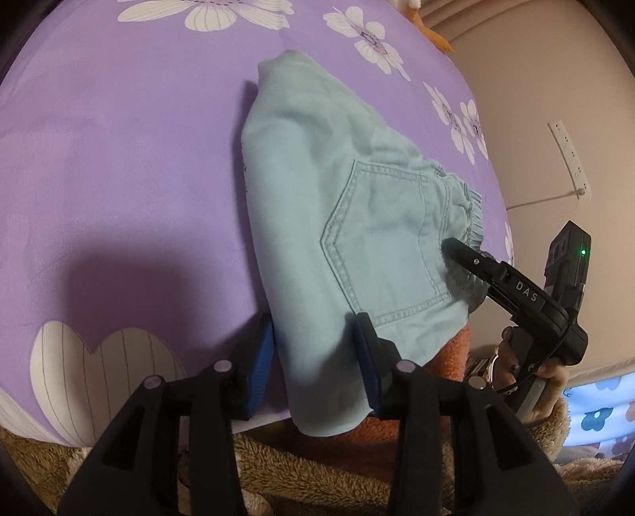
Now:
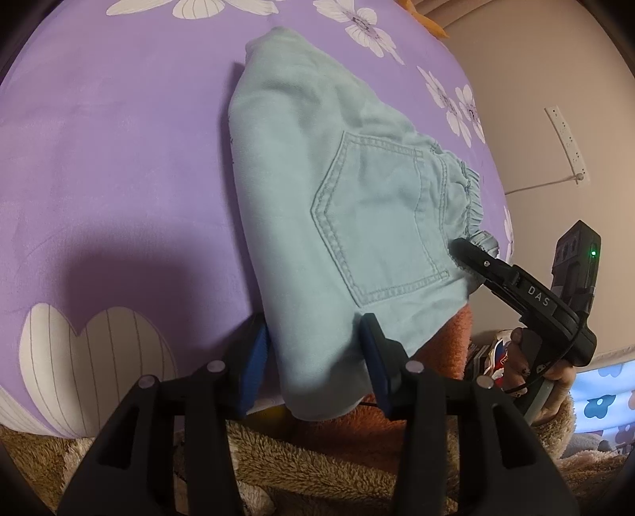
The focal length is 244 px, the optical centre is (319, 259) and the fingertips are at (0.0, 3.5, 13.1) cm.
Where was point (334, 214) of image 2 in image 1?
[342, 245]
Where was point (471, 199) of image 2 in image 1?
[472, 221]
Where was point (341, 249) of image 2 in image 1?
[349, 278]
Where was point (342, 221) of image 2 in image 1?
[350, 250]
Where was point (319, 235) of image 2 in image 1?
[328, 265]
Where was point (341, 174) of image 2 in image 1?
[350, 204]
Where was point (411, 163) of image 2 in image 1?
[416, 188]
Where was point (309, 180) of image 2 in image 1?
[320, 211]
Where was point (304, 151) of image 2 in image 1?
[315, 182]
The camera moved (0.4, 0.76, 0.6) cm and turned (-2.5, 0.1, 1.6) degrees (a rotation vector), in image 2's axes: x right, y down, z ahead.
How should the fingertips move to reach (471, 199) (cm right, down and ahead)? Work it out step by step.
Match in image 1: (472, 221)
Lens distortion: too large to triangulate
Estimated depth ≈ 20.0 cm
Right of the camera ≈ 14.9 cm
Down from the camera ≈ -5.8 cm
Offset = (right, down, depth) − fingertips = (14.9, -5.8, 20.0) − (0.0, 3.5, 13.1) = (14.9, -9.3, 6.9) cm
If I closed now, would that point be between the fingertips? no
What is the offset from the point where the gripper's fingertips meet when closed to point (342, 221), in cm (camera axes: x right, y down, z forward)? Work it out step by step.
Match in image 1: (350, 250)
Lens distortion: small
With the camera's turn undone = (350, 250) rotated by (2.5, -0.1, -1.6) degrees = (349, 238)
Disparity in y = 238 − 221 = 17 px
Pixels from centre = 238 − 259 = -21 px
Depth = (focal length × move down − pixels from centre × move ahead) / disparity = (244 × 0.76 − (-21) × 0.6) / 17 = (185.44 − (-12.6)) / 17 = 198.04 / 17 = 11.6 cm
Right of the camera = (x − centre x) × depth / focal length = (342 − 319) × 11.6 / 244 = 1.1 cm
Down from the camera = (y − centre y) × depth / focal length = (221 − 259) × 11.6 / 244 = -1.8 cm
Offset = (right, down, depth) − fingertips = (1.1, -1.8, 11.6) − (0.0, 3.5, 13.1) = (1.1, -5.3, -1.5) cm
If I closed now, would that point be between the fingertips? no
